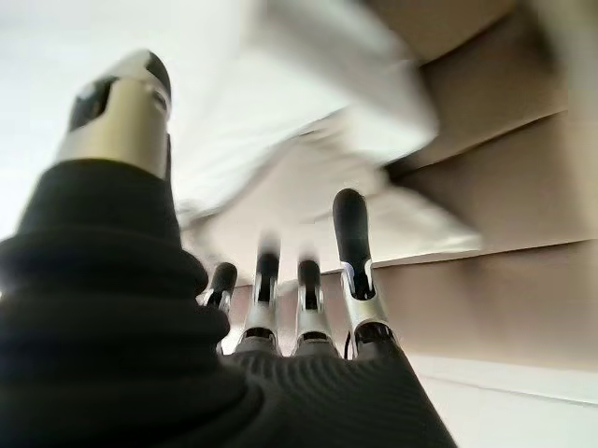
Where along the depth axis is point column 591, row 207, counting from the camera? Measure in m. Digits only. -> 0.416
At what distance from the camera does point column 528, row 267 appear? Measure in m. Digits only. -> 0.473
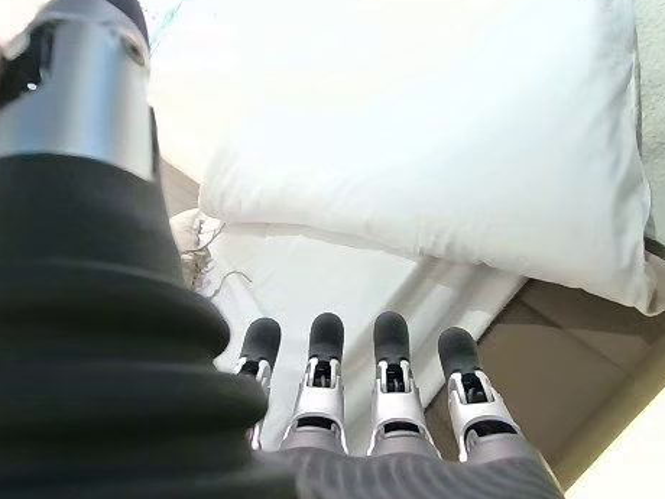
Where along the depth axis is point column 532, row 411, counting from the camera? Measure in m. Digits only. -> 0.550
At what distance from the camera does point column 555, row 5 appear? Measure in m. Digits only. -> 0.573
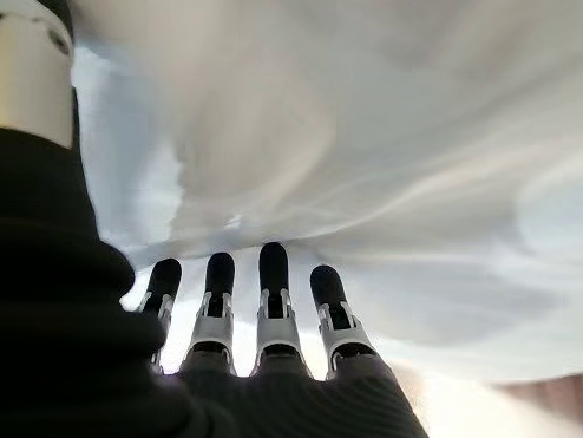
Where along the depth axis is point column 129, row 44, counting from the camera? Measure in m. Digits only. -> 0.108
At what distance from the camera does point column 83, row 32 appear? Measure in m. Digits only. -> 0.102
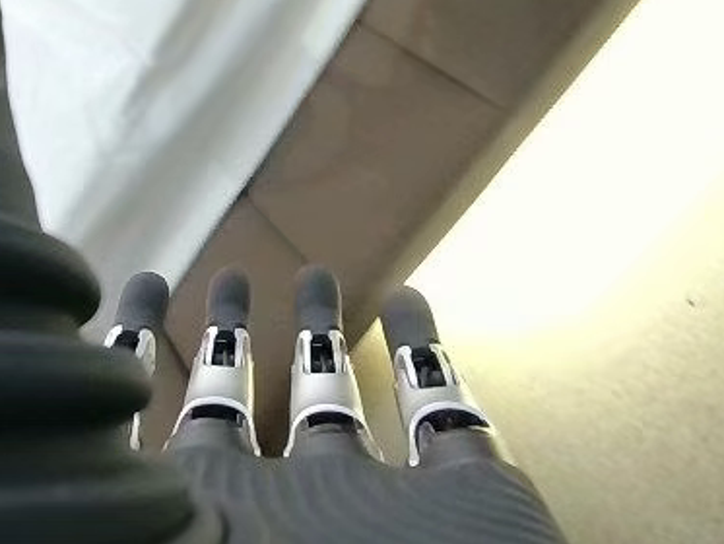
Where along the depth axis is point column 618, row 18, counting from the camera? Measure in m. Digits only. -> 0.504
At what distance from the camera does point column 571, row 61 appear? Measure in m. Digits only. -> 0.506
